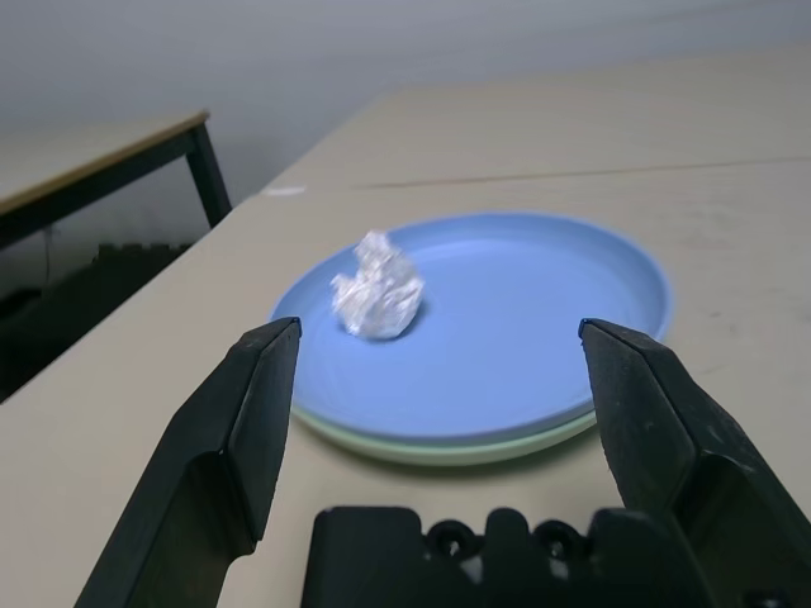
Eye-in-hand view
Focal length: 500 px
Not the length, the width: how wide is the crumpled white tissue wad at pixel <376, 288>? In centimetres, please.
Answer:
Roughly 5.0 cm.
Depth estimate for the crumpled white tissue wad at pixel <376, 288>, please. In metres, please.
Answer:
The camera is 0.259 m from the crumpled white tissue wad at pixel <376, 288>.
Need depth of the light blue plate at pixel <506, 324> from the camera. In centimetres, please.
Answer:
It's 26.2 cm away.
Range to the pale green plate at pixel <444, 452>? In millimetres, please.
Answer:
Approximately 177 mm.
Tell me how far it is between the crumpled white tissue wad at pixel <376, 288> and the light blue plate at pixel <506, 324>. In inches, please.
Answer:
Estimated: 2.8 in.
